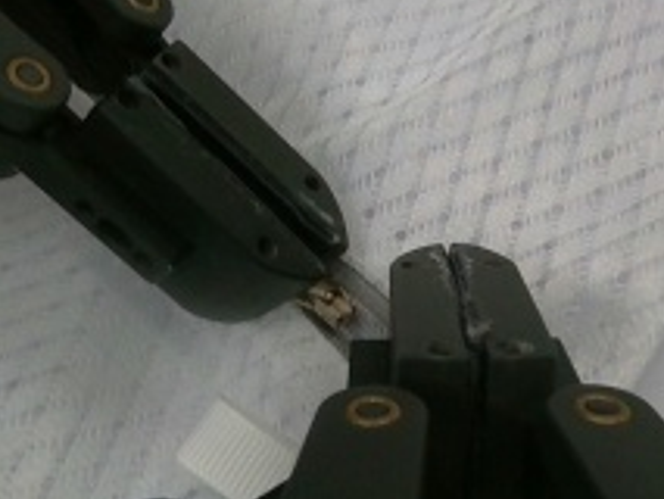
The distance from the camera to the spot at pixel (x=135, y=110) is 4 inches.
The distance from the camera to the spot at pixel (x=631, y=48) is 5 inches.
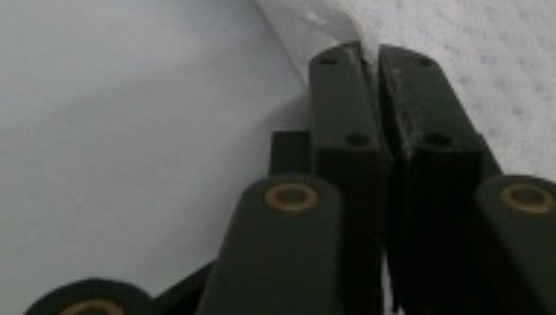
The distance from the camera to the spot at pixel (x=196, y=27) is 4 inches.
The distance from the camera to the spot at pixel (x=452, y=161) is 3 inches.
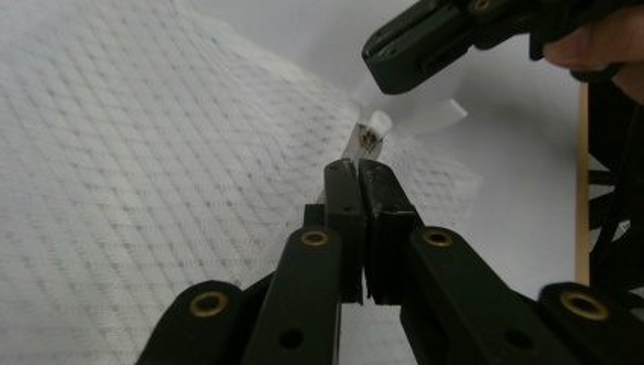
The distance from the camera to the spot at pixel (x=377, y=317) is 5 inches.
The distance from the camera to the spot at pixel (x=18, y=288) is 4 inches.
